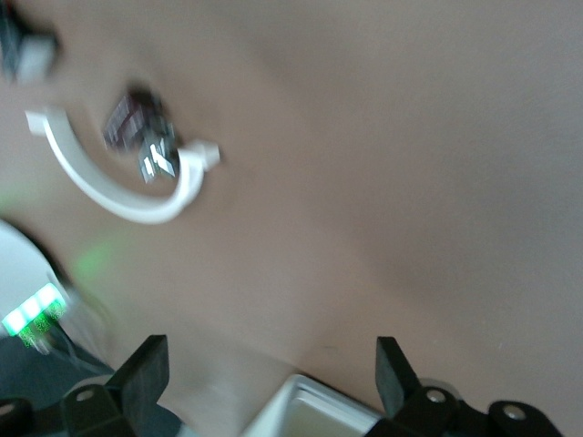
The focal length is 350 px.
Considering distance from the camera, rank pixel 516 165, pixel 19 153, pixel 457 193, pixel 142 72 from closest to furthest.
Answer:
pixel 516 165 → pixel 457 193 → pixel 142 72 → pixel 19 153

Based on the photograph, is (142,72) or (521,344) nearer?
(142,72)

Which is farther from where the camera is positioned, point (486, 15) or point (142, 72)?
point (142, 72)

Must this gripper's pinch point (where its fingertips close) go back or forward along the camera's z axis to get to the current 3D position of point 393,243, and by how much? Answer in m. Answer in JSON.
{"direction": "forward", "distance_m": 0.144}

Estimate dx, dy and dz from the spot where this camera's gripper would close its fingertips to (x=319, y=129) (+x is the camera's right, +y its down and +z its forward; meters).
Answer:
(0.029, -0.133, 0.105)

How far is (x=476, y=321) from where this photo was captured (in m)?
0.330

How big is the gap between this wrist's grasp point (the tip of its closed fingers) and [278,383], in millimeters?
395

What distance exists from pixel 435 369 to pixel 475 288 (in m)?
0.131

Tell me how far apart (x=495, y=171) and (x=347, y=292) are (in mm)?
180

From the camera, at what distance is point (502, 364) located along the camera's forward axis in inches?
13.82

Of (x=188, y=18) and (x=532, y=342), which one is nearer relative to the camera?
(x=188, y=18)

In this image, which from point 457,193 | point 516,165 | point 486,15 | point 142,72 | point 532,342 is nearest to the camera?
point 486,15

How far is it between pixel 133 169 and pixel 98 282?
24.2 centimetres

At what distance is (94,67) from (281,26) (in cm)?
17.7

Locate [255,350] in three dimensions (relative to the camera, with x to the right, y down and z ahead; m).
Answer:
(-0.053, 0.176, 0.483)

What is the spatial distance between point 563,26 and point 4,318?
0.652 m

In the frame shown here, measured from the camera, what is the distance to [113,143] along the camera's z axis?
0.315 m

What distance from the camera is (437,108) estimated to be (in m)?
0.234

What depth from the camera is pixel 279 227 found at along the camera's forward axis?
340 mm

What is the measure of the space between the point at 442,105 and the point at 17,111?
40.7 cm

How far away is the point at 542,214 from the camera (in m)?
0.252

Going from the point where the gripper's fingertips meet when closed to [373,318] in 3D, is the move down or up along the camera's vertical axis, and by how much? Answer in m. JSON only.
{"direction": "down", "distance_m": 0.039}

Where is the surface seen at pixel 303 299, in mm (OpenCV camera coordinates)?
(10, 84, 389)

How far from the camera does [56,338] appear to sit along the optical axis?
68.0 cm

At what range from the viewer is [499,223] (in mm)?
267

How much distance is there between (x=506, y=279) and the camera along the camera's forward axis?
293mm

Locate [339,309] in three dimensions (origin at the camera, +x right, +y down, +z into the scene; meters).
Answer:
(0.048, 0.094, 0.381)
